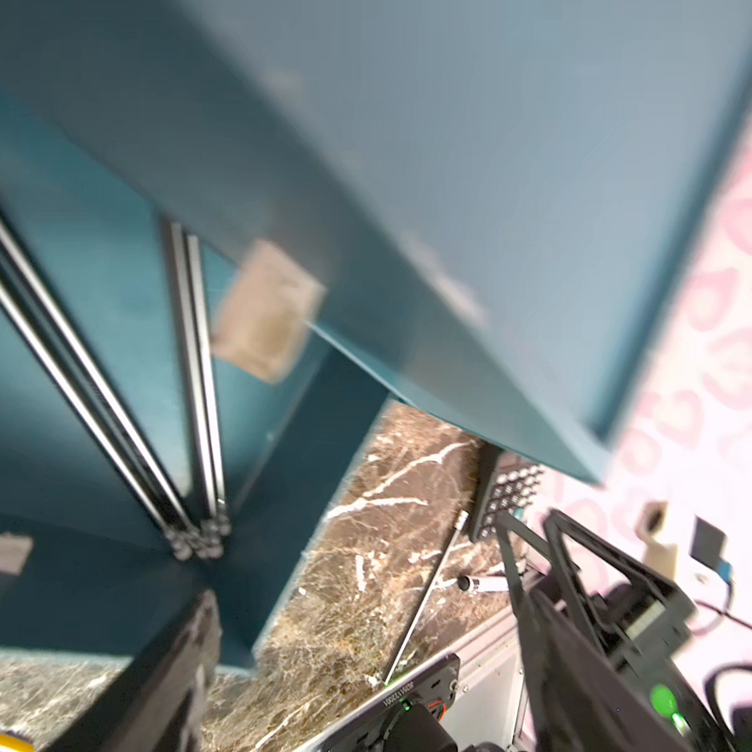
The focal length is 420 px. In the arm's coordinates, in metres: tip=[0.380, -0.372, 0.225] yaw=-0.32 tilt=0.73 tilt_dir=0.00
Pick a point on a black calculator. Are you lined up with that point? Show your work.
Black calculator: pixel (509, 476)
Where the gripper would land, going straight down: (181, 436)
Offset right in the image ≈ 0.351 m
Offset up in the image ≈ -0.153 m
Image right, in the arm's axes = (cos(yaw), sin(yaw)) = (cos(-0.32), sin(-0.32)) = (0.949, -0.315)
Image up, in the arm's axes = (-sin(yaw), cos(yaw)) = (0.315, 0.949)
Move = offset right · image right + offset up · image up = 0.351 · (0.949, -0.315) + (-0.153) · (0.315, 0.949) = (0.285, -0.256) m
Target = tip + move = (0.380, -0.372) + (0.285, -0.256) = (0.665, -0.628) m
Distance to move = √(0.285² + (-0.256)²) = 0.383 m
Lined up (within 0.02 m)? 0.383 ≥ 0.02, so no
